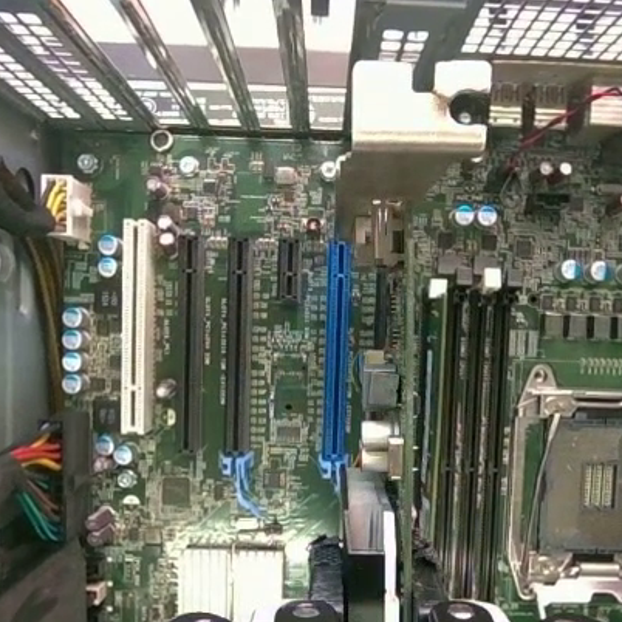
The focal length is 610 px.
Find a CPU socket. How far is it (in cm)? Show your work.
Pixel: (598, 457)
Edges: (597, 390), (597, 594)
Size in the image = 594 - 390 = 204 px
Actual size ≈ 8.7 cm
Depth = focal length * actual size / size in the image = 610 * 8.7 / 204 = 26.0 cm
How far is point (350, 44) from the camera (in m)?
0.17
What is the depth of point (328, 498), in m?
0.26
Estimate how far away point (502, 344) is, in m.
0.26
